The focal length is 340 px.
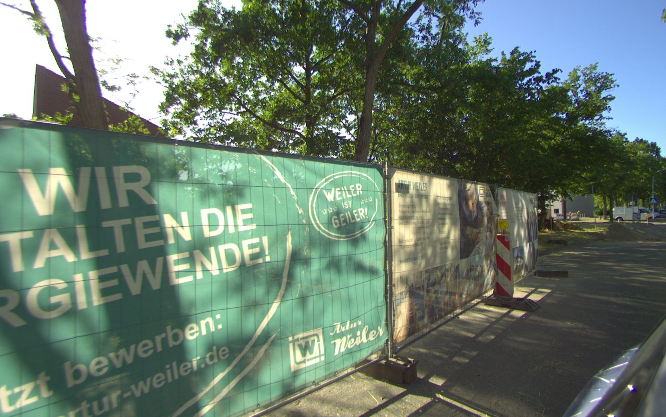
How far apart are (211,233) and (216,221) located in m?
0.09

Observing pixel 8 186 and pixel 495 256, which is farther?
pixel 495 256

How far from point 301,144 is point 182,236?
39.9 ft

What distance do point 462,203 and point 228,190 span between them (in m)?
3.47

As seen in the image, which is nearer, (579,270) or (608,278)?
(608,278)

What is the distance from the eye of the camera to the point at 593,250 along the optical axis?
43.2ft

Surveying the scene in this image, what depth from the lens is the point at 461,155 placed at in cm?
1685

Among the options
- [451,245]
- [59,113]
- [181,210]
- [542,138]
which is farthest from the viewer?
[542,138]

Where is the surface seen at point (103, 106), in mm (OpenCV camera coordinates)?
(-4373, -1834, 6695)

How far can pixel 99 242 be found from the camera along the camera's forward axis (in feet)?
6.00

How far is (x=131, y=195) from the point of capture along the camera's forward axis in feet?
6.41

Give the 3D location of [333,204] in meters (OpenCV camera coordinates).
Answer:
(0.04, 0.00, 2.94)

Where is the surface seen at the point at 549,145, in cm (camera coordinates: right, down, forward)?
(1172, -299, 1829)

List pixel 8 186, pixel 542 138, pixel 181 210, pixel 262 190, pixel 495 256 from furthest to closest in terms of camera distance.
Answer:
pixel 542 138, pixel 495 256, pixel 262 190, pixel 181 210, pixel 8 186

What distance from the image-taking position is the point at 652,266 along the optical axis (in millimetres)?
9015

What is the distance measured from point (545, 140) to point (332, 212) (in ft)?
71.3

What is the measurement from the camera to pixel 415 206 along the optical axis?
3.78 metres

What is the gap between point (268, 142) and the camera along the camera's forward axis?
18.2 metres

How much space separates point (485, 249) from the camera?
567cm

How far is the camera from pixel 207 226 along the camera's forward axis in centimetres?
223

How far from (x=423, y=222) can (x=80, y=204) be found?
125 inches

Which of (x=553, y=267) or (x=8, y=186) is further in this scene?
(x=553, y=267)

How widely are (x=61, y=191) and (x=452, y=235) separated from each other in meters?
4.02
